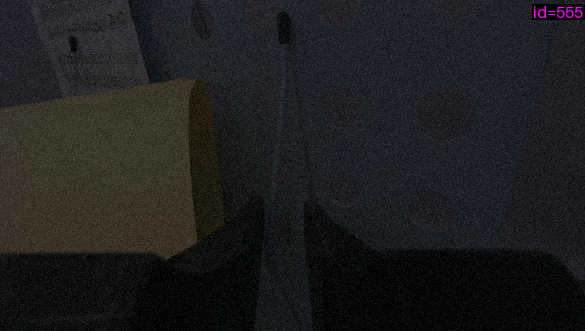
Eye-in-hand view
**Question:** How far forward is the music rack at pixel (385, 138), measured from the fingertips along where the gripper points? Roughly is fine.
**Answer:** 1 centimeter.

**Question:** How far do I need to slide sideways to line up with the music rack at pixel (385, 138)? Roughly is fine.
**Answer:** 4 centimeters right.

